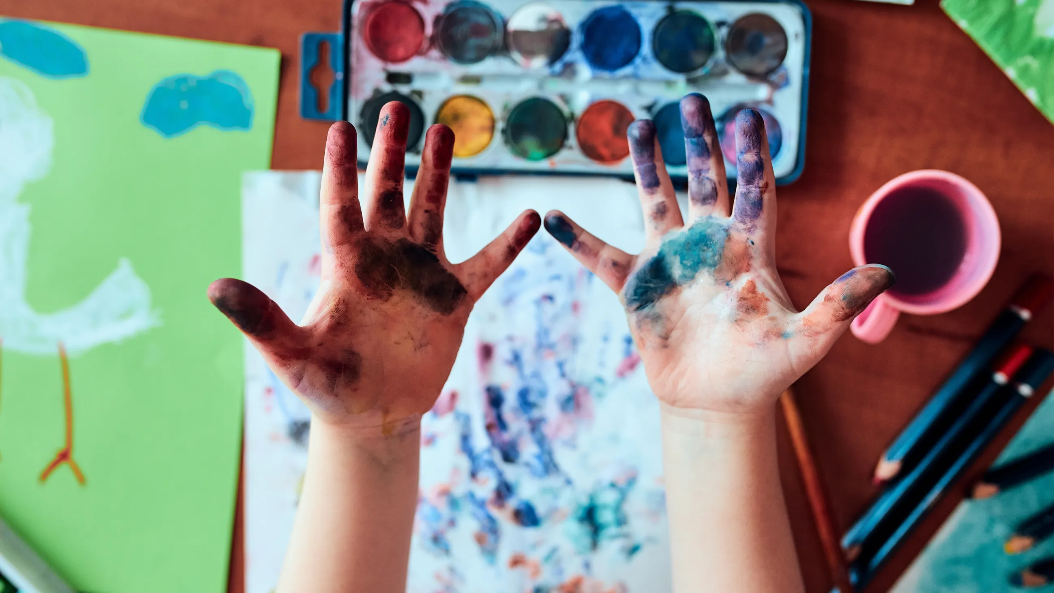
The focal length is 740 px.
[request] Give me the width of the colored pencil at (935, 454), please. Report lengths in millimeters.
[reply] about 11 millimeters
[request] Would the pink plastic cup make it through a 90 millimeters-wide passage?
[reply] yes
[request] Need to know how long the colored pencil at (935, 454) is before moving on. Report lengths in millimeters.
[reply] about 132 millimeters
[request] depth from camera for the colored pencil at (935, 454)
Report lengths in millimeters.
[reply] about 348 millimeters
